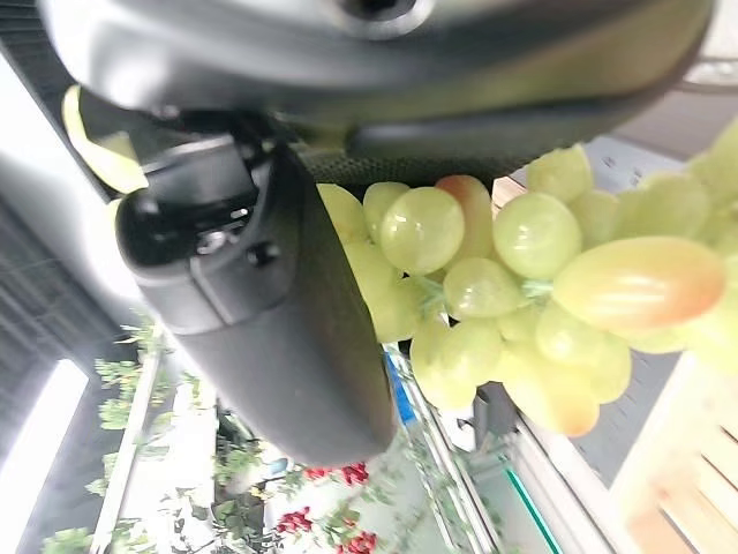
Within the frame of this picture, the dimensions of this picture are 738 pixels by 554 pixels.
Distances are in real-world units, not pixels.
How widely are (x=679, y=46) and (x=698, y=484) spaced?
647 mm

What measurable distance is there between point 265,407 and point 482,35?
2.59 inches

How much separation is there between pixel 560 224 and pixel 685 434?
39.8cm

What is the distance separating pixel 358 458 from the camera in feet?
0.25

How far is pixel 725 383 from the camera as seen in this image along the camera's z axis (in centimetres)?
29.3

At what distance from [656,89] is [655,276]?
1.49 inches

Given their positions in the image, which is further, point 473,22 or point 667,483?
point 667,483

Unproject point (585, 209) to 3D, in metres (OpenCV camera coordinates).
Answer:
(0.062, -0.021, 0.098)

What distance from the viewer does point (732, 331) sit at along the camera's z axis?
8.1 centimetres

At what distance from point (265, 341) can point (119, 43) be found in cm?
4.3

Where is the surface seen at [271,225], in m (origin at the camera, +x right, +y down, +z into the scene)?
(-0.014, -0.009, 0.051)

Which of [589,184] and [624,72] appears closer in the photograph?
[624,72]

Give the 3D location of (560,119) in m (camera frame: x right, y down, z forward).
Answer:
(0.029, -0.025, 0.052)

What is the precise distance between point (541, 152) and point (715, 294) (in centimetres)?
5.0

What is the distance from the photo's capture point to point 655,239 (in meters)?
0.08

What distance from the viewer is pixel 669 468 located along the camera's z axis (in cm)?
38.7

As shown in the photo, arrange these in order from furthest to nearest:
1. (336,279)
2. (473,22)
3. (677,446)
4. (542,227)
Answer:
(677,446) > (542,227) > (336,279) > (473,22)

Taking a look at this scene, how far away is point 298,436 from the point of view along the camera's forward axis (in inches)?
2.72

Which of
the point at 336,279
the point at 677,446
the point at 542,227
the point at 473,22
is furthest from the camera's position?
the point at 677,446

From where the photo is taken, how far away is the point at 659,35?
4.2 cm

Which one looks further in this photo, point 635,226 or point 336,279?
point 635,226

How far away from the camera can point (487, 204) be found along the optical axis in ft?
0.34

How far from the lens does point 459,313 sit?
0.338 ft
